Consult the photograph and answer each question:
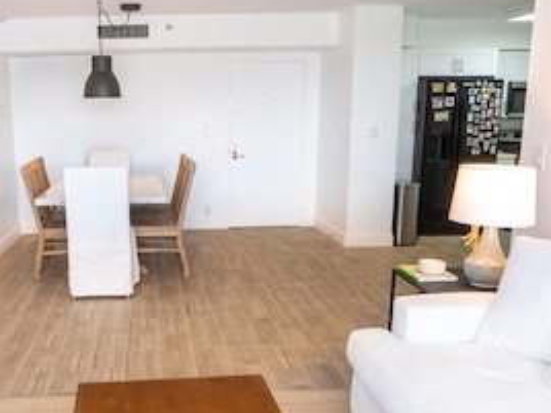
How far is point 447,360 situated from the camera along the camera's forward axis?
93.8 inches

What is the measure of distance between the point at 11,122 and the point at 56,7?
1694mm

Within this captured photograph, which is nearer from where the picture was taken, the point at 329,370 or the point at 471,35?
the point at 329,370

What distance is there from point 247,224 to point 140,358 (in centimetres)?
414

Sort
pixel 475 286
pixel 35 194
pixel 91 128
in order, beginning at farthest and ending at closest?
pixel 91 128 > pixel 35 194 > pixel 475 286

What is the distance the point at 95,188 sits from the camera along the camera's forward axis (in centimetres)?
452

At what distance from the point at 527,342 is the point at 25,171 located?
4.14 meters

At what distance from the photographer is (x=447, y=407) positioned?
2.02 metres

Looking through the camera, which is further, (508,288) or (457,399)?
(508,288)

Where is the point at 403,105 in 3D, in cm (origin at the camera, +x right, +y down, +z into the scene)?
(135, -108, 758)

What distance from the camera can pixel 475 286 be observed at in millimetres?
3200

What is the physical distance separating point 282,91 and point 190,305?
11.9 feet

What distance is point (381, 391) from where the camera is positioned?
2.30m

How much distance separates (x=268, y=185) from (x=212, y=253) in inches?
63.4

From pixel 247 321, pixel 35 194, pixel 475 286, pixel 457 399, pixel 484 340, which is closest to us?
pixel 457 399

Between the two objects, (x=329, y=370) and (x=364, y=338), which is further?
(x=329, y=370)

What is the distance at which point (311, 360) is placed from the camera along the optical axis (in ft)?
11.8

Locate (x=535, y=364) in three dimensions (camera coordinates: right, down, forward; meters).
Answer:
(0.91, 0.58, 2.41)

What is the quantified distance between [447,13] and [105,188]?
4.23 m

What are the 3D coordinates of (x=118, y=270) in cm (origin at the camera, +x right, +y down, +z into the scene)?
(-119, 48, 461)

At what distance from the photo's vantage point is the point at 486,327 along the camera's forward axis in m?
2.60

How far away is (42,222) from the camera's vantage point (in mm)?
5015

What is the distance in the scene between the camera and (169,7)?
595 cm
